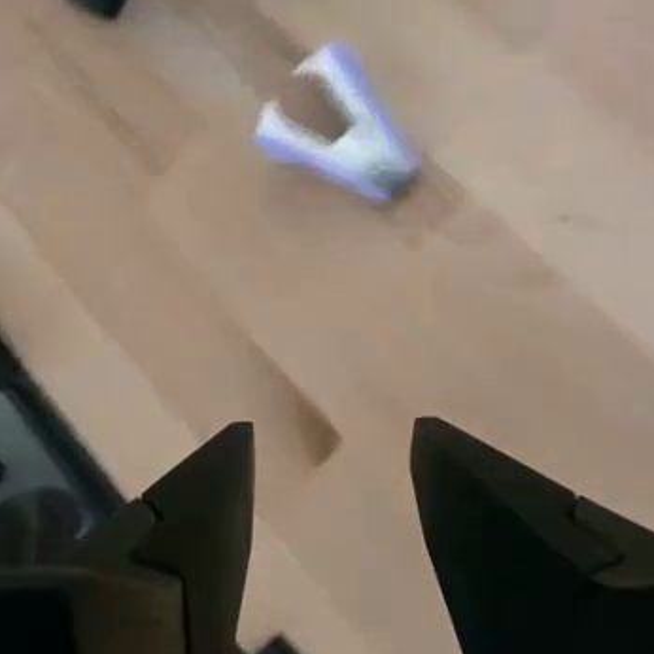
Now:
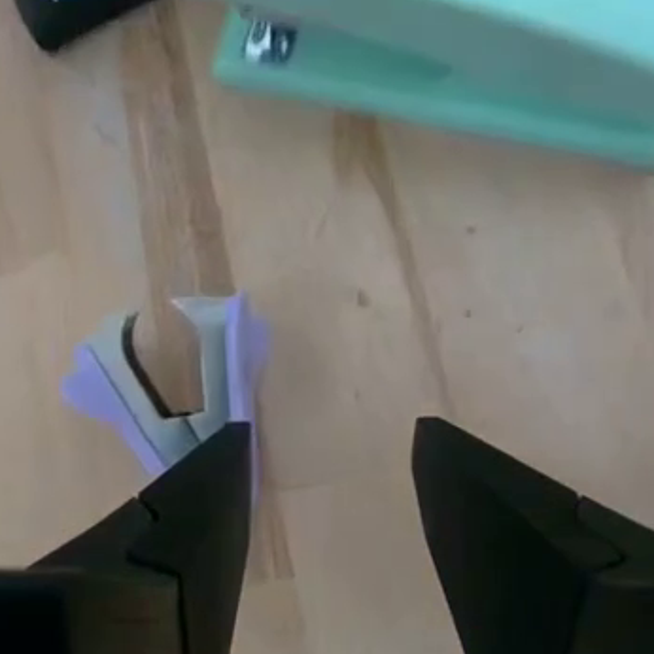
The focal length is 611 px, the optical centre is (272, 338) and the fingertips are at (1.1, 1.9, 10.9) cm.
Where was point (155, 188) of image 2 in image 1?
[234, 45]
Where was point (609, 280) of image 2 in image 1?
out of view
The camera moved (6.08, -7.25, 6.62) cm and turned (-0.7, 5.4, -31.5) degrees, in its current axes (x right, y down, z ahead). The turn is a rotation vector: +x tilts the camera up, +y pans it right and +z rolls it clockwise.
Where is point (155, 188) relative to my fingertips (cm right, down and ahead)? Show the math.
In image 1: (234, 45)
Lens distortion: small
With the camera's turn undone = (234, 45) rotated by (0.7, -5.4, 31.5) degrees = (340, 45)
Parallax in x = 340 - 155 = 185 px
Pixels from centre = 340 - 272 = 68 px
Depth = (focal length × move right - pixels from centre × move ahead) / parallax = (611 × 6.08 - 68 × 6.62) / 185 = (3714.88 - 450.16) / 185 = 3264.72 / 185 = 17.6 cm
Right of the camera = (x - centre x) × depth / focal length = (155 - 272) × 17.6 / 611 = -3.4 cm
Down from the camera = (y - centre y) × depth / focal length = (188 - 338) × 17.6 / 611 = -4.3 cm
Offset = (right, down, depth) - fingertips = (-3.4, -4.3, 17.6) - (1.1, 1.9, 10.9) = (-4.5, -6.2, 6.7) cm
Would the fingertips close on that exact spot? no
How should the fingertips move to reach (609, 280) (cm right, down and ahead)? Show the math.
In image 1: out of view, so can't triangulate
Depth by eye ≈ 14.3 cm
Right of the camera = (x - centre x) × depth / focal length = (609 - 272) × 14.3 / 611 = 7.9 cm
Down from the camera = (y - centre y) × depth / focal length = (280 - 338) × 14.3 / 611 = -1.4 cm
Offset = (right, down, depth) - fingertips = (7.9, -1.4, 14.3) - (1.1, 1.9, 10.9) = (6.8, -3.3, 3.4) cm
Would the fingertips close on that exact spot? no
